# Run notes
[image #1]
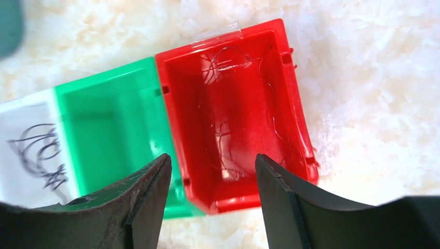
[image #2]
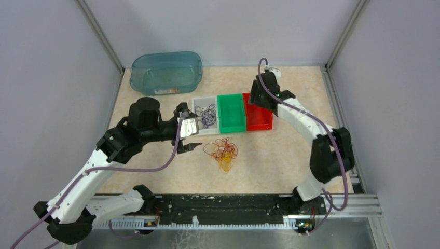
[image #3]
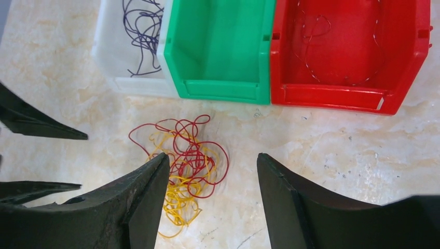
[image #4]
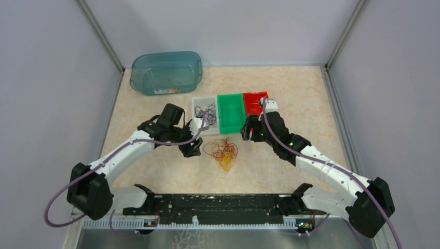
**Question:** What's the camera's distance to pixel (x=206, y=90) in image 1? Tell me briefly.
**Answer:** Close to 0.280 m.

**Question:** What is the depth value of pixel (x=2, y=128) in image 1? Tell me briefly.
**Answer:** Somewhere near 0.275 m.

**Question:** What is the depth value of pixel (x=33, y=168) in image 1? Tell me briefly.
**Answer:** 0.302 m from the camera.

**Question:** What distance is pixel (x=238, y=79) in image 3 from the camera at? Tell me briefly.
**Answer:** Close to 0.305 m.

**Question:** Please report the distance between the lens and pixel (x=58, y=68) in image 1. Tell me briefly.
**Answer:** Around 0.326 m.

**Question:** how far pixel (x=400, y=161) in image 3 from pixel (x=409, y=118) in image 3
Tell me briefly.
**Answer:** Around 0.047 m, point to point.

